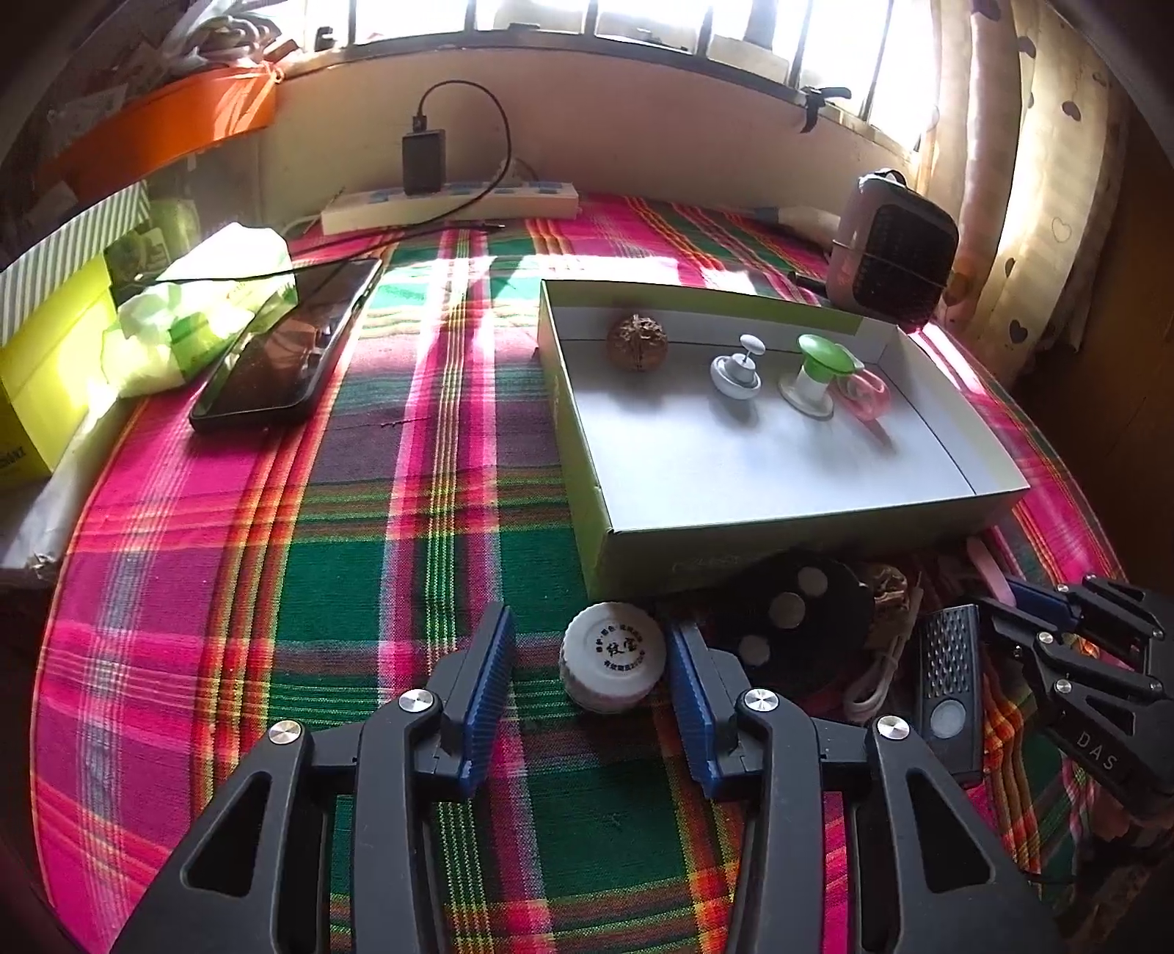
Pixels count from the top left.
Query: If the camera's far clipping plane were pulled steadily inward, which of the walnut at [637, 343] or the white power strip would get clipped first?
Result: The white power strip
Query: Suppose a radar at the camera lens pinged once. Would the echo off the walnut arrive after the echo off the white power strip?
Result: No
